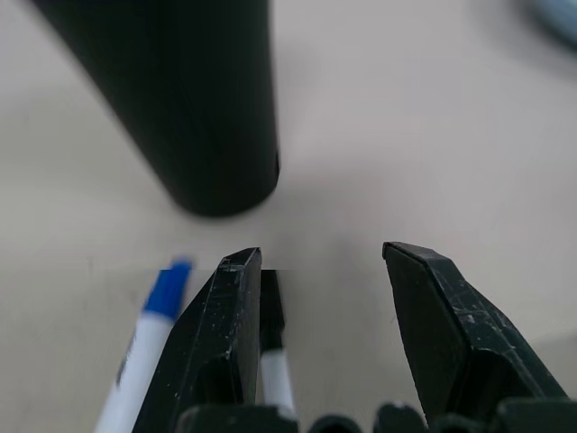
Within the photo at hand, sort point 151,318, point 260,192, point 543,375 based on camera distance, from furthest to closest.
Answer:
point 260,192 > point 151,318 > point 543,375

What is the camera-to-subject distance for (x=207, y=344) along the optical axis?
0.064 metres

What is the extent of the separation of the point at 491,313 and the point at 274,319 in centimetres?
7.7

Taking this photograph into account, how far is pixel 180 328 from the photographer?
2.62 inches

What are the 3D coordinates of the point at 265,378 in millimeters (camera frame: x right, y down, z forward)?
(-8, 53, 117)

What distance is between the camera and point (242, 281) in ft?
0.256

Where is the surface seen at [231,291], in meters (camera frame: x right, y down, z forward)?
(-0.012, 0.015, 0.075)

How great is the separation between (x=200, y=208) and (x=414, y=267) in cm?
10.5

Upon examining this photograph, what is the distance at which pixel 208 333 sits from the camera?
65 millimetres

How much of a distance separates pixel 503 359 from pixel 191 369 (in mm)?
53

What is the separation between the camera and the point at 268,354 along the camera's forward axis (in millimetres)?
121

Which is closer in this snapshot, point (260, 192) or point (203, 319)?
point (203, 319)

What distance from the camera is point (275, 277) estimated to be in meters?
0.143

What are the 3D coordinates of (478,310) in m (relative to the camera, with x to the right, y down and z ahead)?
(0.036, 0.018, 0.067)

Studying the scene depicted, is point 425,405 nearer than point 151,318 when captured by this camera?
Yes

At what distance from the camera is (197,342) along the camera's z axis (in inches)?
2.52

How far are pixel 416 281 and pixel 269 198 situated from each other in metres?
0.101

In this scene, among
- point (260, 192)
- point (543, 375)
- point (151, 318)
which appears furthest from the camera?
point (260, 192)

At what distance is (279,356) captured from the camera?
120 millimetres

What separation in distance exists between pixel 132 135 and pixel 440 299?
0.113 metres

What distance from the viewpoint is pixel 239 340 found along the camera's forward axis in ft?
0.218

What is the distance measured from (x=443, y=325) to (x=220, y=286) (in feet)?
0.150
